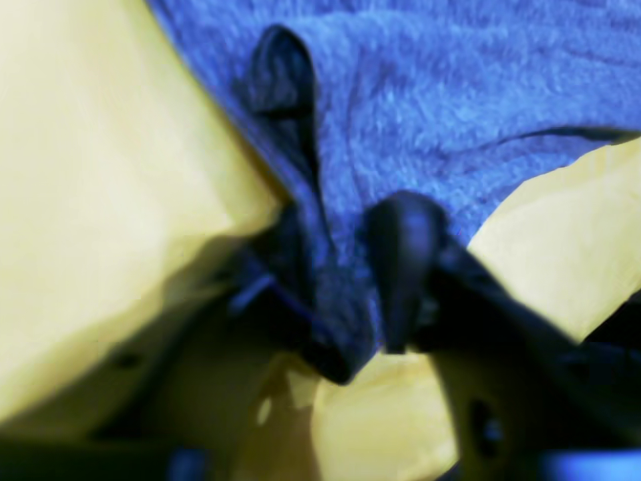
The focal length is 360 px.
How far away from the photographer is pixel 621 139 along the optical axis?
0.737 ft

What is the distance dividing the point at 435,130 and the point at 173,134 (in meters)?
0.09

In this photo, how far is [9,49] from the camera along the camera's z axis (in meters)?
0.08

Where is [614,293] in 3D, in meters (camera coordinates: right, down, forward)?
(0.230, 0.042, 0.258)

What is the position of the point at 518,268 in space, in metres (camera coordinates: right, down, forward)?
(0.109, 0.016, 0.188)

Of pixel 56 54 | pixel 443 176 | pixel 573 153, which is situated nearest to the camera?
pixel 56 54

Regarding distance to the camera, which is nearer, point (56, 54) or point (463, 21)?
point (56, 54)

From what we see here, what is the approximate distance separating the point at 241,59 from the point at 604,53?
229 mm

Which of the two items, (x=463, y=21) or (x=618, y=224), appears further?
(x=618, y=224)

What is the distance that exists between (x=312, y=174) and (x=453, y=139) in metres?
0.06

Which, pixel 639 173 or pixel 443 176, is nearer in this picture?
pixel 443 176

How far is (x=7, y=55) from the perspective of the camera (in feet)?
0.28

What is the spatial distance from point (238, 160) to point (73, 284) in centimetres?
5.2

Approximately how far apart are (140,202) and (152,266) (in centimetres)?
1.7

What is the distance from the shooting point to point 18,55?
8.5cm

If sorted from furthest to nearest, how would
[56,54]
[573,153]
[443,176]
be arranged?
[573,153]
[443,176]
[56,54]

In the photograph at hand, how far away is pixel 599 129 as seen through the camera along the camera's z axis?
199mm

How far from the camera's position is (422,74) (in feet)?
0.42

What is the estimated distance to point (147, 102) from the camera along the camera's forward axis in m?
0.10

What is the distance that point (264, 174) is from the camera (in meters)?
0.11

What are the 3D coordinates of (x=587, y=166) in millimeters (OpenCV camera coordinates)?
(170, -47, 212)

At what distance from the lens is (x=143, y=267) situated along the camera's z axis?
0.339ft
